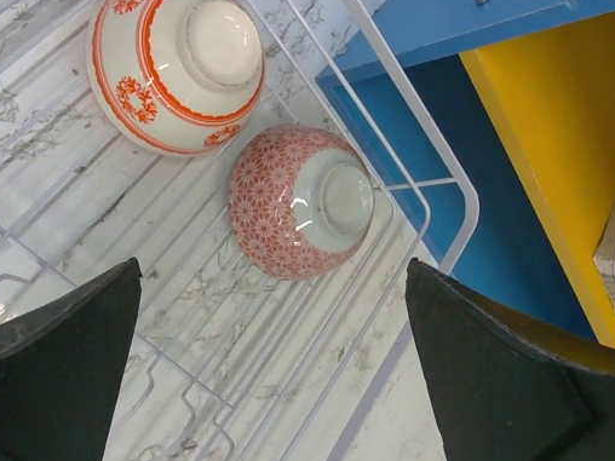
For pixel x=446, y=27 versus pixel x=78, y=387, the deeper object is pixel x=446, y=27.
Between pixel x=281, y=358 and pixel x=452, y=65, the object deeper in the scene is pixel x=452, y=65.
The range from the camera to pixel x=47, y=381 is 0.089 meters.
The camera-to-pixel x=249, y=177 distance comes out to 0.308 meters.
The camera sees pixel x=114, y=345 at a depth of 0.125 meters.
